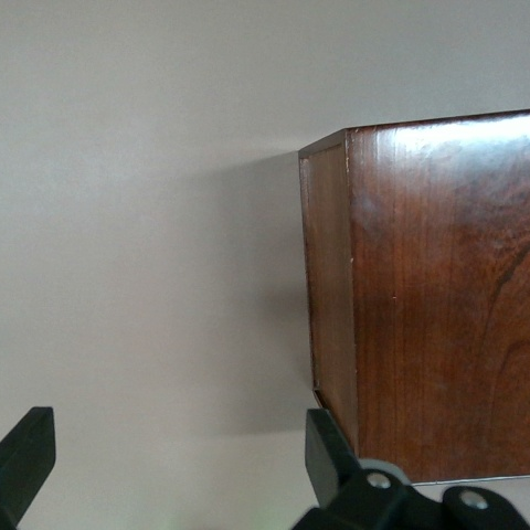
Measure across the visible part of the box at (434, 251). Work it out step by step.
Real size ≈ 33.9 cm
Opposite edges: (426, 121), (448, 479)
Size in the image = √((448 - 426)² + (479 - 121)²) = 359 px
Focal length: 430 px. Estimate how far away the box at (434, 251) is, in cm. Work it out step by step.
Depth = focal length · real size / size in the image = 430 · 33.9 / 359 = 40.6 cm
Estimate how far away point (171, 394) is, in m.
0.634
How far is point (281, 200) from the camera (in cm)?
58.2
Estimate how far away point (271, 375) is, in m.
0.626
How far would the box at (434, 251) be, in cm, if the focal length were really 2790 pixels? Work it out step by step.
Depth = focal length · real size / size in the image = 2790 · 33.9 / 359 = 263.5 cm
